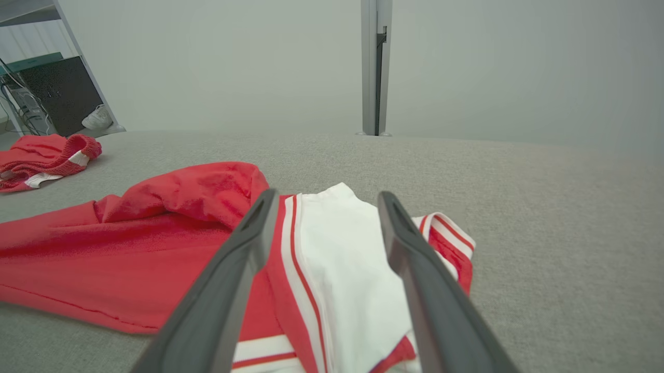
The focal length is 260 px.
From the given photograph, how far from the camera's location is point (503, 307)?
165 millimetres

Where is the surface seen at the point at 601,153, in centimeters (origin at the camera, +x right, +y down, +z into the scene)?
(37.0, -4.1, 32.8)

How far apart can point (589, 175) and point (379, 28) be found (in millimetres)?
491

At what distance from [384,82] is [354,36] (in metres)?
0.129

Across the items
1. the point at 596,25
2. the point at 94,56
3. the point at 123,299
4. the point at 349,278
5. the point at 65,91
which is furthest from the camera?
the point at 65,91

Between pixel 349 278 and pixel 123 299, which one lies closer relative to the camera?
pixel 349 278

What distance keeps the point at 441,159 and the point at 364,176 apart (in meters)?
0.109

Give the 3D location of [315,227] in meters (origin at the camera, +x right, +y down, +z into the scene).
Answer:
(-0.012, 0.034, 0.196)

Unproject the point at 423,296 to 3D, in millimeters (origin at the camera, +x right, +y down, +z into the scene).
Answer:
(24, 30, 66)

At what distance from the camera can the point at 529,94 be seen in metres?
0.555

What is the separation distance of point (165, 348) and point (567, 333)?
0.704 ft

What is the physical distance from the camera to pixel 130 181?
34.0cm

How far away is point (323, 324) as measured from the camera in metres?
0.144

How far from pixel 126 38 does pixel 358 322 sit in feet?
3.412

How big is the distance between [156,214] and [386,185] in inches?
9.00

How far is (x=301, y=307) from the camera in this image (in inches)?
6.09

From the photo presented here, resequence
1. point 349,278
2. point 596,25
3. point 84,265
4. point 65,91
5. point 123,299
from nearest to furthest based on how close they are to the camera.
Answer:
point 349,278 < point 123,299 < point 84,265 < point 596,25 < point 65,91

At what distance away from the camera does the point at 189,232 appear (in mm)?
230

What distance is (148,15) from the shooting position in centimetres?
69.8

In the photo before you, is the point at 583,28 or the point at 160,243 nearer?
the point at 160,243

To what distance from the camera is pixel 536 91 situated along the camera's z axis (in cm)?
54.9

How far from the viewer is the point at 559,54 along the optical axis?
0.500m

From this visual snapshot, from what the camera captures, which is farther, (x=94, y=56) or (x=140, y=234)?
(x=94, y=56)
